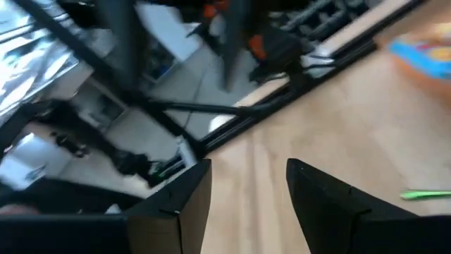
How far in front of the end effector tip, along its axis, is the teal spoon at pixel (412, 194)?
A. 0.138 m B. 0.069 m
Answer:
A. 0.138 m
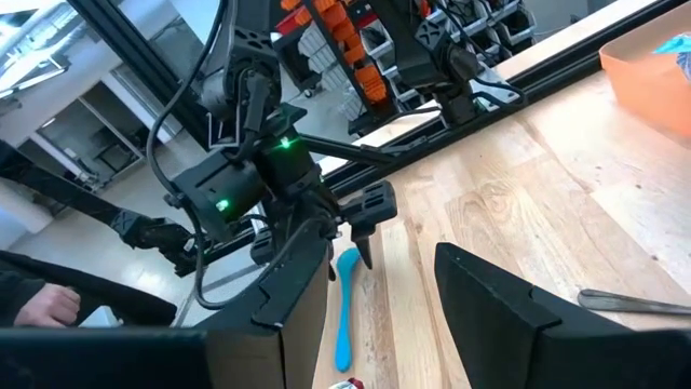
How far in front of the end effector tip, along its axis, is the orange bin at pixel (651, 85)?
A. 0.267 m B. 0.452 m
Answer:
A. 0.267 m
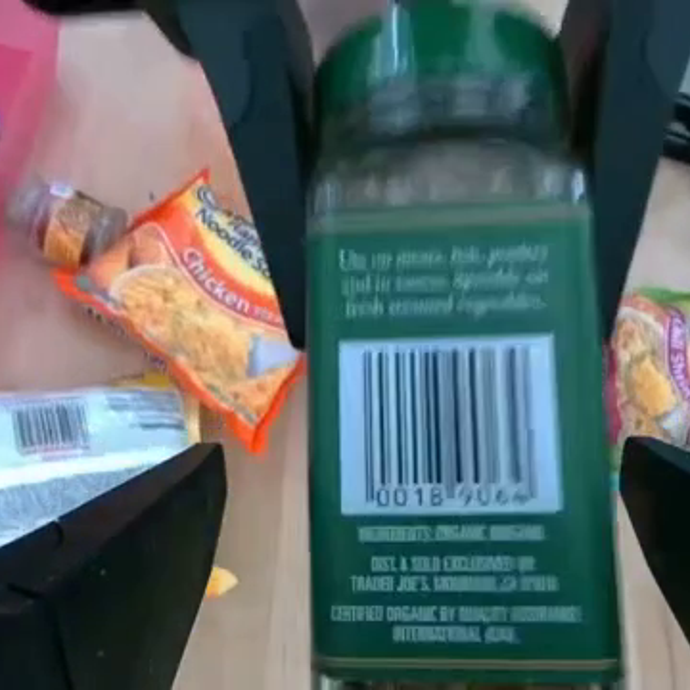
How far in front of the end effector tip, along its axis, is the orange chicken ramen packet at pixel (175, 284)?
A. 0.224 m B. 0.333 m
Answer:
A. 0.224 m
